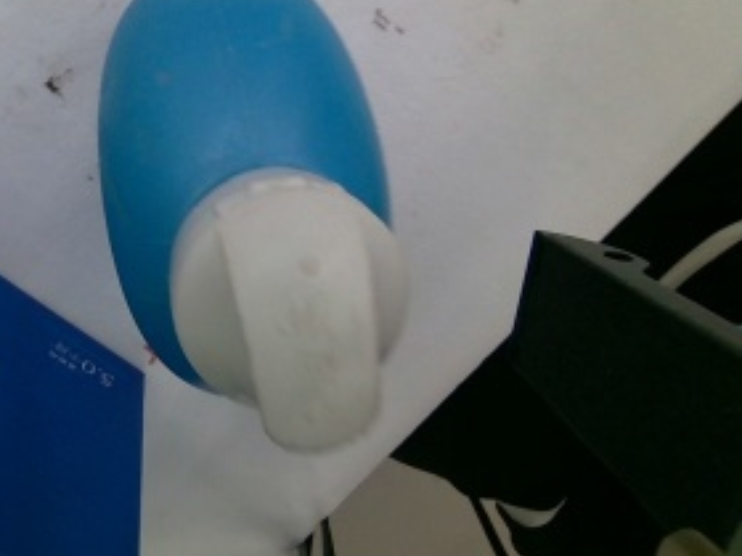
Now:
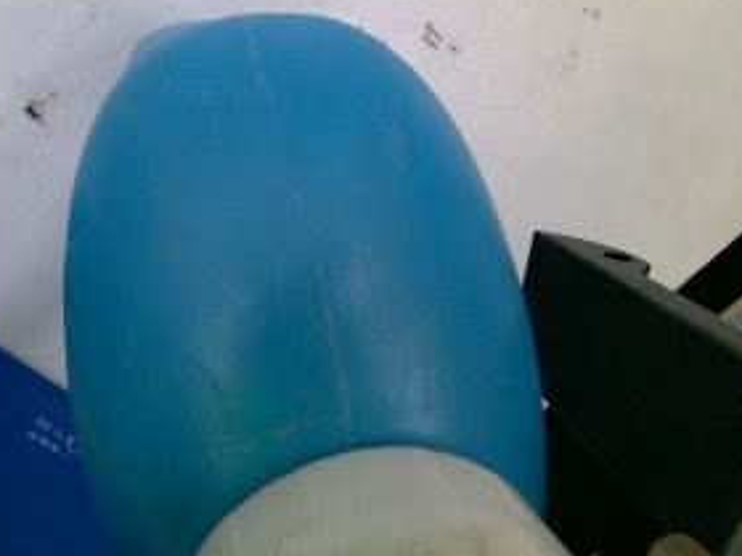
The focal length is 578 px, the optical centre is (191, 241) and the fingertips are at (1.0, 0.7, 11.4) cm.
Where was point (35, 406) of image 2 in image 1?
[53, 334]
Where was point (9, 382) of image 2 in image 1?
[30, 316]
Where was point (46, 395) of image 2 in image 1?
[62, 330]
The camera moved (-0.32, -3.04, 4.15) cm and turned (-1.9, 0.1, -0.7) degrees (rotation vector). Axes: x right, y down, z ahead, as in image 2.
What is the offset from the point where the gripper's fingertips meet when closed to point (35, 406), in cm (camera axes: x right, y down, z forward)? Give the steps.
Match in image 1: (53, 334)
Lens distortion: small
With the camera's turn undone = (53, 334) rotated by (1.9, -0.1, 0.7) degrees = (52, 313)
Parallax in y = 313 − 406 = -93 px
Pixels from centre = 313 − 241 = 72 px
Depth = (focal length × move down − pixels from centre × move ahead) / parallax = (578 × (-3.04) − 72 × 4.15) / (-93) = (-1757.12 − 298.8) / (-93) = -2055.92 / (-93) = 22.1 cm
Right of the camera = (x − centre x) × depth / focal length = (35 − 191) × 22.1 / 578 = -6.0 cm
Down from the camera = (y − centre y) × depth / focal length = (406 − 241) × 22.1 / 578 = 6.3 cm
From the fingertips = (right, down, depth) − fingertips = (-6.0, 6.3, 22.1) − (1.0, 0.7, 11.4) = (-7.0, 5.6, 10.7) cm
If I closed now, would that point be between the fingertips? no
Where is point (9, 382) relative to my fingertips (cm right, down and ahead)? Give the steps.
Match in image 1: (30, 316)
Lens distortion: small
With the camera's turn undone = (30, 316) rotated by (1.9, -0.1, 0.7) degrees = (29, 295)
Parallax in y = 295 − 382 = -87 px
Pixels from centre = 295 − 241 = 54 px
Depth = (focal length × move down − pixels from centre × move ahead) / parallax = (578 × (-3.04) − 54 × 4.15) / (-87) = (-1757.12 − 224.1) / (-87) = -1981.22 / (-87) = 22.8 cm
Right of the camera = (x − centre x) × depth / focal length = (9 − 191) × 22.8 / 578 = -7.2 cm
Down from the camera = (y − centre y) × depth / focal length = (382 − 241) × 22.8 / 578 = 5.6 cm
From the fingertips = (right, down, depth) − fingertips = (-7.2, 5.6, 22.8) − (1.0, 0.7, 11.4) = (-8.2, 4.9, 11.4) cm
If I closed now, would that point be between the fingertips? no
